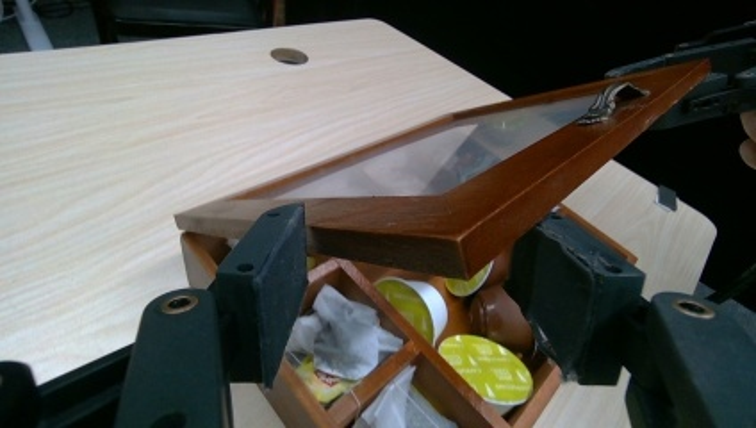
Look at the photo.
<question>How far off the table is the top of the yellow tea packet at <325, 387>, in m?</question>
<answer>0.047 m</answer>
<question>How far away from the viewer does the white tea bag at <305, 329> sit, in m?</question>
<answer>0.204 m</answer>
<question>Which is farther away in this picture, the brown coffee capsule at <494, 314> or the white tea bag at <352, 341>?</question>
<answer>The brown coffee capsule</answer>
